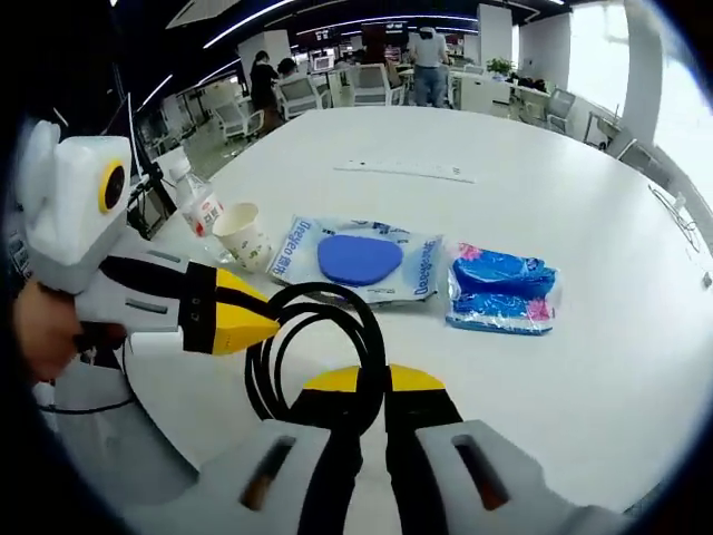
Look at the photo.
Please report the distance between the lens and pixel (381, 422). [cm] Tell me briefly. Measured from the camera, pixel (381, 422) is 17.5 cm away.
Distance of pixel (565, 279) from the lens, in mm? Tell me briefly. Relative to the camera, pixel (565, 279) sits at a depth of 242 mm.
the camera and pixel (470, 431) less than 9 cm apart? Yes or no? Yes.
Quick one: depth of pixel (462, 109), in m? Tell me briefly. The distance from the camera to pixel (462, 109) is 2.355 m.
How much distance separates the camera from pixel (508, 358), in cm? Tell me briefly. The range from the camera to pixel (508, 358) is 19.6 cm.
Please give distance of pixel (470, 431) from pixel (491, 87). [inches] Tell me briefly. In the real scene, pixel (470, 431) and pixel (491, 87) are separated by 130.0 in, point to point.
